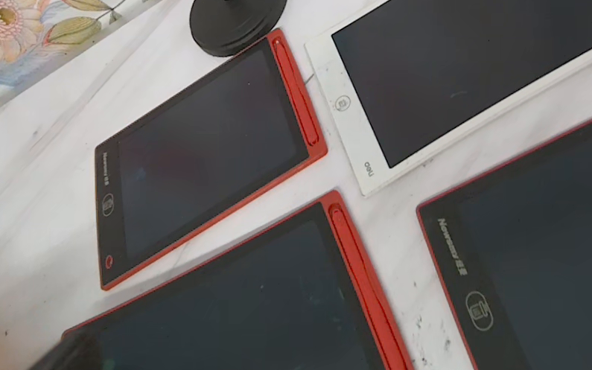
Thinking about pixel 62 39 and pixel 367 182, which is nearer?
pixel 367 182

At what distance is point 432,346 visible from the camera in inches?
12.67

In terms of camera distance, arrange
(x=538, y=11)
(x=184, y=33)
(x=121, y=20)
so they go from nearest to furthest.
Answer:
(x=538, y=11)
(x=184, y=33)
(x=121, y=20)

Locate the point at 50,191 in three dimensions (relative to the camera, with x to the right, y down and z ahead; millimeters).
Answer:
(-247, 0, 546)

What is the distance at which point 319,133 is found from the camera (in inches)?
16.08

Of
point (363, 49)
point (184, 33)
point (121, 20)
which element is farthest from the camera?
point (121, 20)

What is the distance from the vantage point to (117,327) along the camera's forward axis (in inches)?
17.29

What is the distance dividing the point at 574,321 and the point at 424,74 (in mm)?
189

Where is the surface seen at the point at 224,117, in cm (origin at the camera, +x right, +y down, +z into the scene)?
(-6.4, -6.2, 46.8)

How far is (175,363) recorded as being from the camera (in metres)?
0.40

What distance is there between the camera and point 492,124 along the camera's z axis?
344 millimetres

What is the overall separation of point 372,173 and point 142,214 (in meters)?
0.22

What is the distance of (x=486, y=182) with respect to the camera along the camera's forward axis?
0.33m

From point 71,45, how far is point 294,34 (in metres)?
0.34

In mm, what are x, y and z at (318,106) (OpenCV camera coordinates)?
(20, -65, 424)

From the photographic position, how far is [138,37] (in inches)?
22.69

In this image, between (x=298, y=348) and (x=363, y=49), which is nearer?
(x=298, y=348)

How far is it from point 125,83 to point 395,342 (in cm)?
38.9

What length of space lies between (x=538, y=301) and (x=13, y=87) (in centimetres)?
67.2

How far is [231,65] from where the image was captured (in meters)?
0.49

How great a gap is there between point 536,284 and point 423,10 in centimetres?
22.1

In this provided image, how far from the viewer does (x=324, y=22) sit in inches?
17.80

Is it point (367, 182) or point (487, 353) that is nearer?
point (487, 353)
